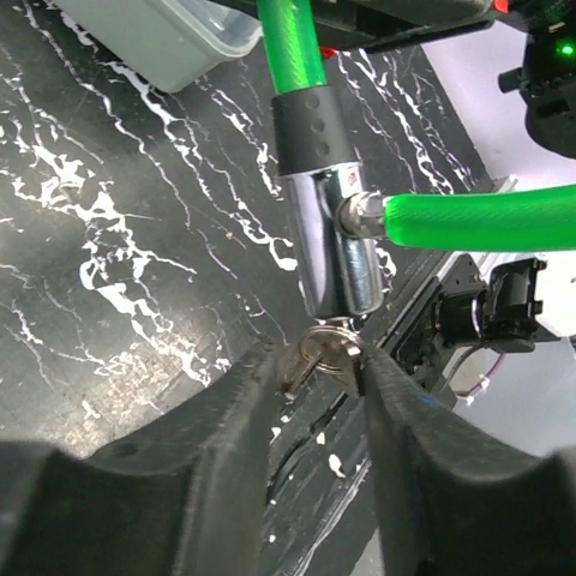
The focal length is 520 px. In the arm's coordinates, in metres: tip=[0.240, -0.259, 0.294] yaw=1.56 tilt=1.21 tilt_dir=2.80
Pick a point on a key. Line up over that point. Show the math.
Key: at (321, 351)
Spot straight below the gripper: (317, 354)
Error right in the picture ≈ -0.004 m
Error up in the picture ≈ 0.000 m
Picture right, in the arm's axes = (cos(yaw), sin(yaw)) = (cos(1.56), sin(1.56)) = (0.011, 1.000)
Picture up, in the arm's axes = (-sin(yaw), cos(yaw)) = (-1.000, 0.011)
Move = error right · picture right + error up · picture up = -0.004 · (0.011, 1.000) + 0.000 · (-1.000, 0.011) = (0.000, -0.004) m
New position = tip + move = (0.240, -0.259) + (0.000, -0.004) = (0.240, -0.263) m
Length of the move = √(0.000² + (-0.004)²) = 0.004 m
Already lined up (within 0.02 m)? 0.004 < 0.02, so yes
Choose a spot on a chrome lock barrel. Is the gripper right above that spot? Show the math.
Chrome lock barrel: at (335, 246)
Spot straight below the gripper: (317, 354)
Error right in the picture ≈ -0.013 m, after correcting for the viewing angle (in raw pixels, the point is right of the landing spot)
Error up in the picture ≈ 0.024 m
Picture right, in the arm's axes = (cos(yaw), sin(yaw)) = (cos(1.56), sin(1.56)) = (0.011, 1.000)
Picture up, in the arm's axes = (-sin(yaw), cos(yaw)) = (-1.000, 0.011)
Move = error right · picture right + error up · picture up = -0.013 · (0.011, 1.000) + 0.024 · (-1.000, 0.011) = (-0.024, -0.013) m
New position = tip + move = (0.240, -0.259) + (-0.024, -0.013) = (0.216, -0.272) m
Length of the move = √((-0.024)² + (-0.013)²) = 0.027 m
Lined up (within 0.02 m)? 0.027 ≥ 0.02, so no
